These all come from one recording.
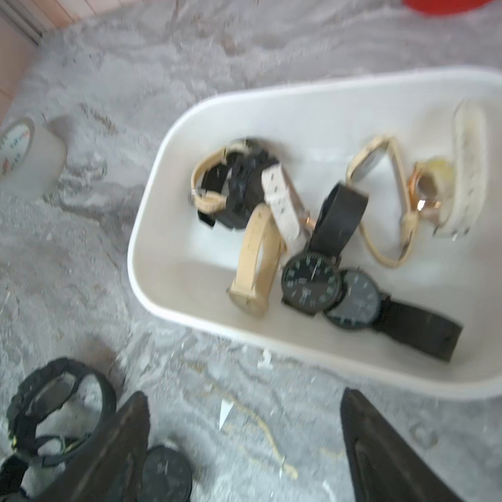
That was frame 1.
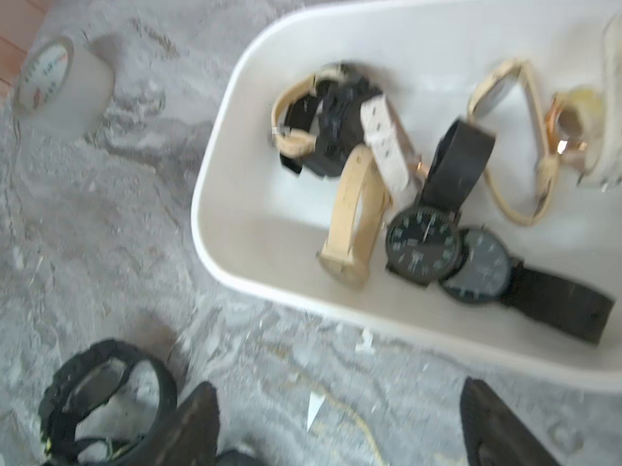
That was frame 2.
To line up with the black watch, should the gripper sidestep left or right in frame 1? Right.
